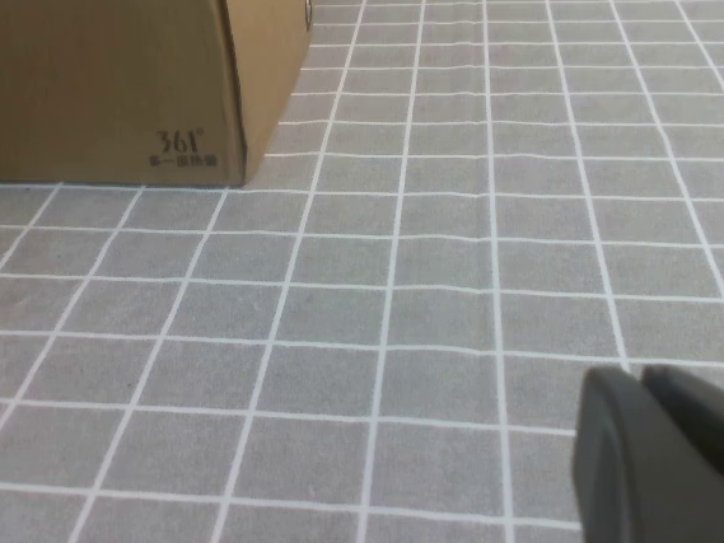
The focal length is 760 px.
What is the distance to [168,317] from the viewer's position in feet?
1.114

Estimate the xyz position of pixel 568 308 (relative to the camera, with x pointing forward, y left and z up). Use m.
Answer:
(0.337, -0.090, -0.016)

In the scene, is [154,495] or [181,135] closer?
[154,495]

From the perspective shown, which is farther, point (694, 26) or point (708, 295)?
point (694, 26)

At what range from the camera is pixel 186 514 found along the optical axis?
260mm

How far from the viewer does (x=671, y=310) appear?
1.098 ft

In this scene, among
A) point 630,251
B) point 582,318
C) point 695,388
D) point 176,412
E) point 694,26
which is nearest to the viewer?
point 695,388

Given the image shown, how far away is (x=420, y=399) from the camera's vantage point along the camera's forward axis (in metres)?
0.298

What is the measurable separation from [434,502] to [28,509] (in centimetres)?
14.0

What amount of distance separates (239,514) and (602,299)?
7.17 inches

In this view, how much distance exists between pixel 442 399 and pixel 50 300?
0.186 metres

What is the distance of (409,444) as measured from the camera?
281mm

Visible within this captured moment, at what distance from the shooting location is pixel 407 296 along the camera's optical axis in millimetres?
346

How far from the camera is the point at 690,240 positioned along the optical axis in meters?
0.373

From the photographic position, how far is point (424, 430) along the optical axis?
286mm

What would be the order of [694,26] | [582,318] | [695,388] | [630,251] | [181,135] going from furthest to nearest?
[694,26]
[181,135]
[630,251]
[582,318]
[695,388]

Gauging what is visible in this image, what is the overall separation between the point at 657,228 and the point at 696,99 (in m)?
0.149

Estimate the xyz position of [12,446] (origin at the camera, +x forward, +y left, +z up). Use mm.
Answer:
(285, 131, -66)

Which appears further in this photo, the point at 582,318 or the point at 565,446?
the point at 582,318

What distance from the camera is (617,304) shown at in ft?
1.110

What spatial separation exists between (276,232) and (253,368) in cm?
9.6

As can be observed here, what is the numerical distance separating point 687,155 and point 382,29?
0.844ft

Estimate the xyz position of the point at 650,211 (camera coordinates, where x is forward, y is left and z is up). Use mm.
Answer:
(392, -145, 30)
